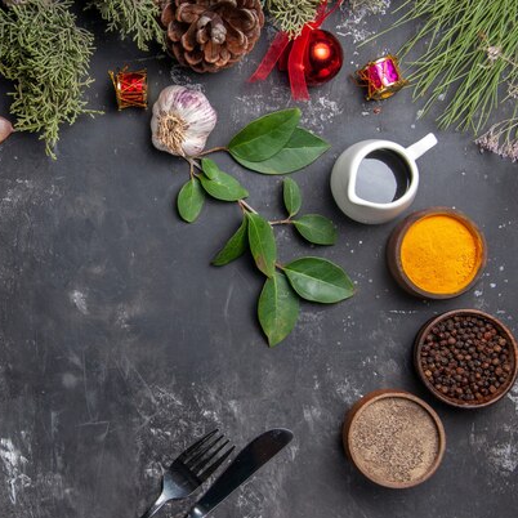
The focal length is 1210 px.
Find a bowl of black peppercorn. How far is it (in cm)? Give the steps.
Location: (467, 358)
Edge pixels: (415, 338), (514, 378)
Apparent size = sqrt((514 - 415)**2 + (378 - 338)**2) = 107 px
Real size ~ 8.4 cm
Distance from the camera = focal length * real size / apparent size = 1210 * 8.4 / 107 = 95.0 cm
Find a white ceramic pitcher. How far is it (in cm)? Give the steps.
Location: (351, 179)
Edge pixels: (338, 205), (436, 138)
Apparent size = sqrt((436 - 338)**2 + (205 - 138)**2) = 119 px
Real size ~ 9.2 cm
Distance from the camera = focal length * real size / apparent size = 1210 * 9.2 / 119 = 93.5 cm
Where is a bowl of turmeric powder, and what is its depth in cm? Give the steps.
Location: (436, 253)
Edge pixels: (387, 258), (486, 249)
Apparent size = sqrt((486 - 387)**2 + (258 - 249)**2) = 99 px
Real size ~ 7.8 cm
Distance from the camera = focal length * real size / apparent size = 1210 * 7.8 / 99 = 95.3 cm
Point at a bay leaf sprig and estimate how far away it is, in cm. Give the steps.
Location: (257, 230)
Edge pixels: (244, 129), (293, 327)
Apparent size = sqrt((293 - 244)**2 + (327 - 129)**2) = 204 px
Real size ~ 16.2 cm
Distance from the camera = focal length * real size / apparent size = 1210 * 16.2 / 204 = 96.1 cm
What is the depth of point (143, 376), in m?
0.969
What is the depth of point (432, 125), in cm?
98.3
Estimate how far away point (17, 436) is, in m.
0.961
